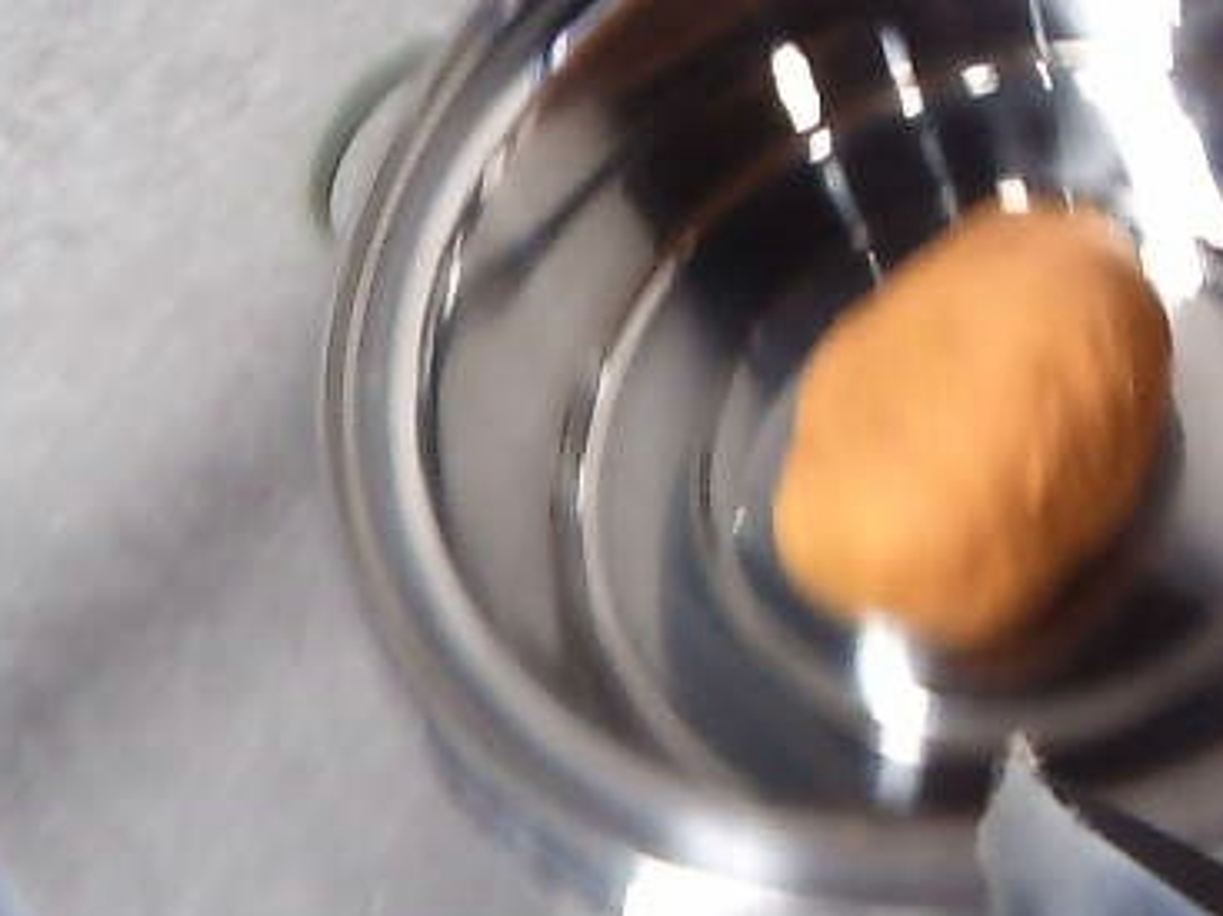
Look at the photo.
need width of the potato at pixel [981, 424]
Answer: 89 millimeters.
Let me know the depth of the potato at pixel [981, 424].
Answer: 276 millimeters.
